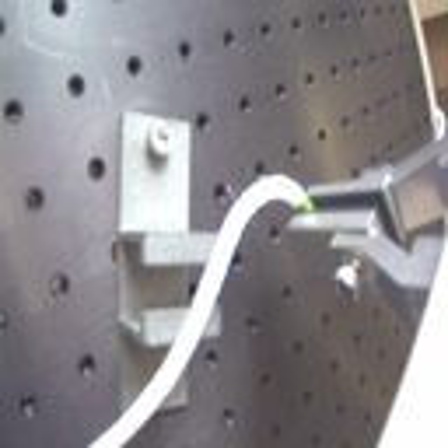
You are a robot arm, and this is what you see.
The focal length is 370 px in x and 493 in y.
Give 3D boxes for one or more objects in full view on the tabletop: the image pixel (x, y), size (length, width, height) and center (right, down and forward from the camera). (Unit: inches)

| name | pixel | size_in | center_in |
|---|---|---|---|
| grey metal bracket | [159, 250] | [3.2, 1.1, 1.1] | [-0.8, 0.4, 5.0] |

